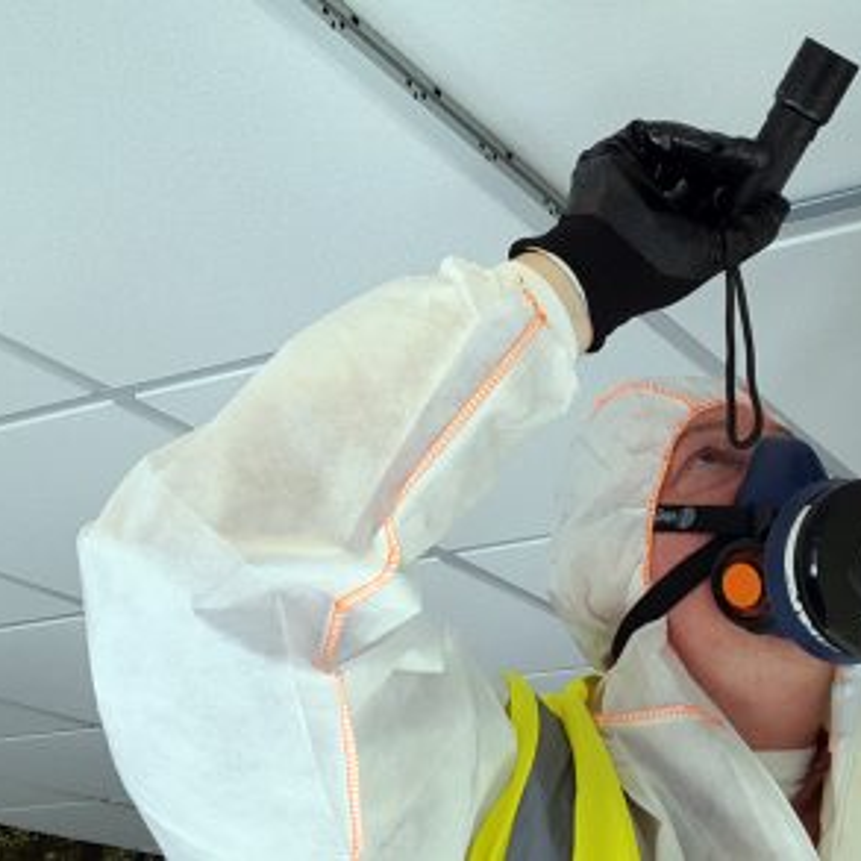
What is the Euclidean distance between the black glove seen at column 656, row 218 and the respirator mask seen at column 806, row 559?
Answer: ~19.4cm
